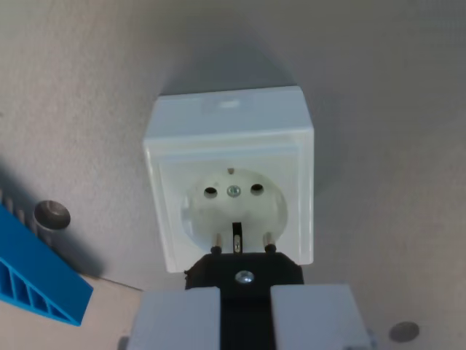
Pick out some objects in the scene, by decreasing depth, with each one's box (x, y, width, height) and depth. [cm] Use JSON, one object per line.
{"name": "blue plastic part", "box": [0, 205, 93, 121], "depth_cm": 20.7}
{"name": "white power socket", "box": [144, 87, 170, 185], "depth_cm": 15.5}

